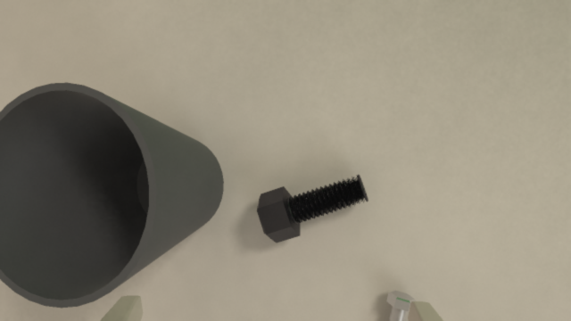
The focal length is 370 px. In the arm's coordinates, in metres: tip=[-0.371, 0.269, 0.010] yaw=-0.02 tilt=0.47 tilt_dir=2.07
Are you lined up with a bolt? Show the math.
Bolt: at (291, 210)
Going straight down, the gripper lands at: (322, 240)
Error right in the image: about -0.015 m
Error up in the image: about 0.018 m
Image right, in the arm's axes = (cos(yaw), sin(yaw)) = (cos(-0.02), sin(-0.02)) = (1.000, -0.020)
Image up, in the arm's axes = (-sin(yaw), cos(yaw)) = (0.020, 1.000)
Move = error right * image right + error up * image up = -0.015 * (1.000, -0.020) + 0.018 * (0.020, 1.000) = (-0.015, 0.018) m
Goal = tip + move = (-0.371, 0.269) + (-0.015, 0.018) = (-0.386, 0.287) m
Length of the move = sqrt((-0.015)^2 + 0.018^2) = 0.023 m
Lined up (within 0.02 m)? 0.023 >= 0.02, so no
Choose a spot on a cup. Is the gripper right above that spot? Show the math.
Cup: at (94, 193)
Going straight down, the gripper lands at: (322, 240)
Error right in the image: about -0.125 m
Error up in the image: about 0.025 m
Image right, in the arm's axes = (cos(yaw), sin(yaw)) = (cos(-0.02), sin(-0.02)) = (1.000, -0.020)
Image up, in the arm's axes = (-sin(yaw), cos(yaw)) = (0.020, 1.000)
Move = error right * image right + error up * image up = -0.125 * (1.000, -0.020) + 0.025 * (0.020, 1.000) = (-0.124, 0.028) m
Goal = tip + move = (-0.371, 0.269) + (-0.124, 0.028) = (-0.495, 0.297) m
Length of the move = sqrt((-0.124)^2 + 0.028^2) = 0.127 m
Lined up (within 0.02 m)? 0.127 >= 0.02, so no
